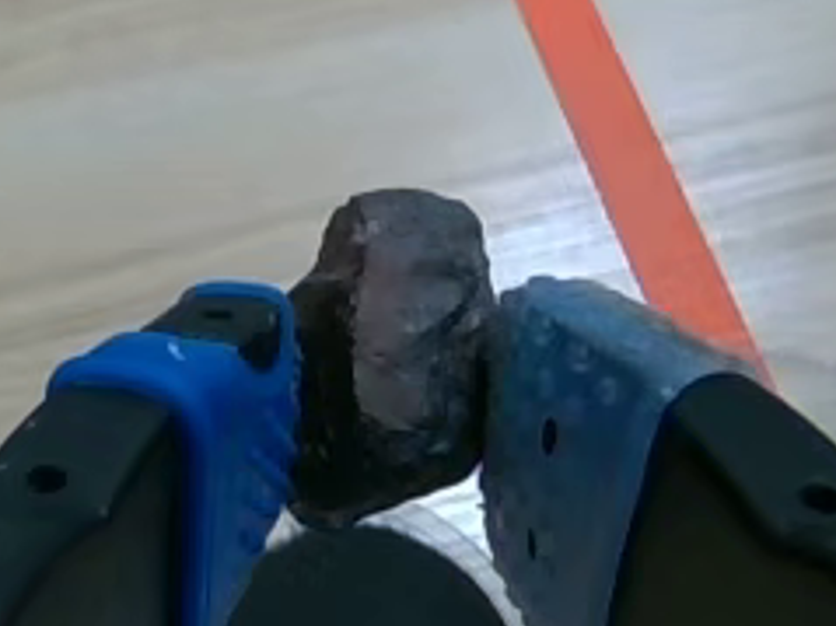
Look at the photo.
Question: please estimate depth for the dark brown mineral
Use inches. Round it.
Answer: 5 in

